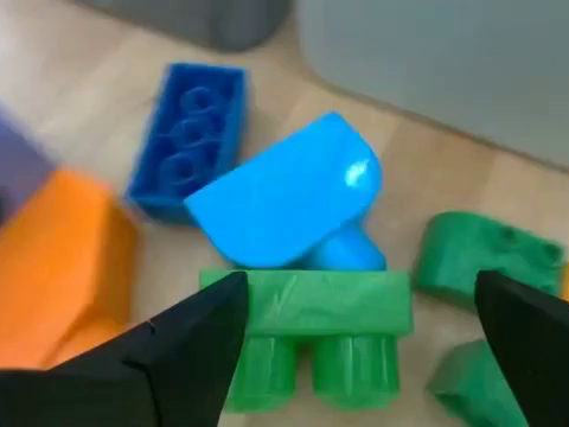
Figure out the distance from the fingertips to the green block seen at (321, 326).
A. 75 mm
B. 27 mm
C. 16 mm
D. 45 mm
C.
